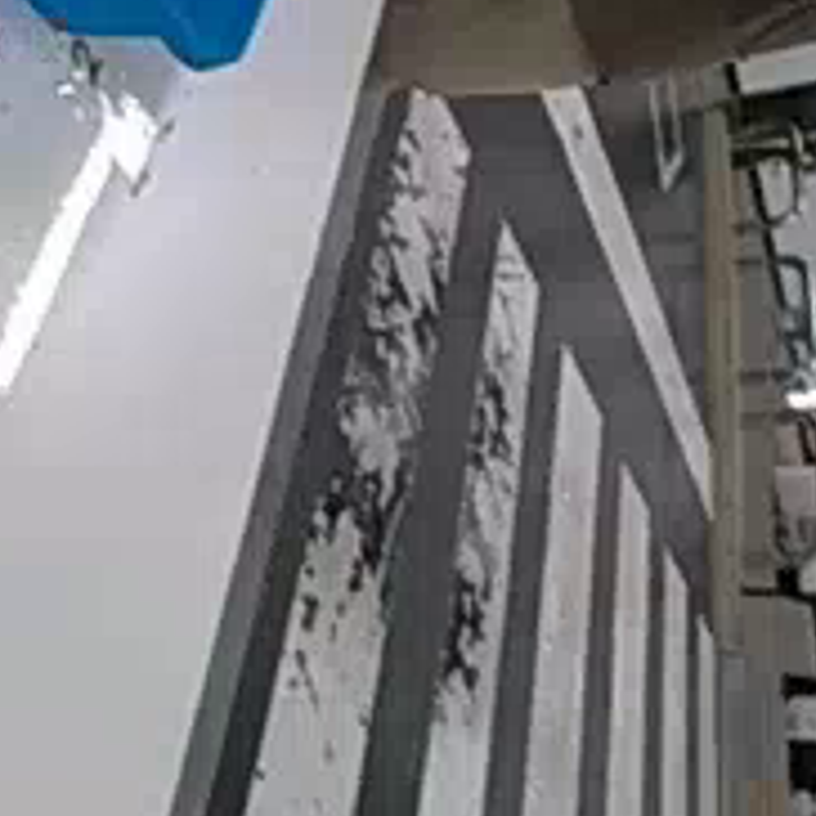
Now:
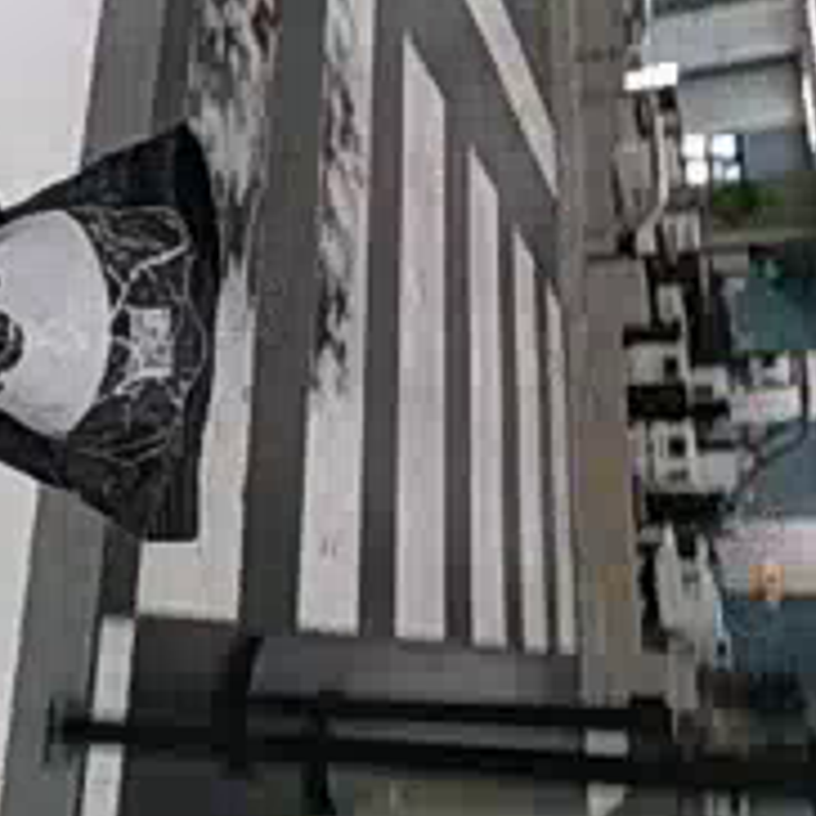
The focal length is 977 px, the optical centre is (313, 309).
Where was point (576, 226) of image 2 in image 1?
[732, 552]
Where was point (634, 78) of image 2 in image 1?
[798, 399]
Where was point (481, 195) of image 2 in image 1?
[633, 514]
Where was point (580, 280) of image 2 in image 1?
[736, 613]
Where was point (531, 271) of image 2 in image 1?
[682, 599]
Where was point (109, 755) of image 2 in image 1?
out of view
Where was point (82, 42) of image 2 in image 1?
[262, 439]
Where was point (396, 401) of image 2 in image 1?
[527, 739]
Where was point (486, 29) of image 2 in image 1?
[645, 339]
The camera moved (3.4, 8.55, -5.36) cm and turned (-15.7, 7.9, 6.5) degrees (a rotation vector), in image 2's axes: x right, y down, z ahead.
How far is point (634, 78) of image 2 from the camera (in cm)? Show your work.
Same point in image 1: (798, 399)
Lens distortion: small
Corrected for the turn = (798, 399) rotated by (15.7, -7.9, -6.5) degrees = (639, 85)
Disparity in y = 85 - 78 = 7 px, too small to triangulate
Estimated depth ≈ 768.7 cm
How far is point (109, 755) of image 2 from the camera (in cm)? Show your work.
Same point in image 1: out of view, so can't triangulate
Estimated depth ≈ 168.2 cm
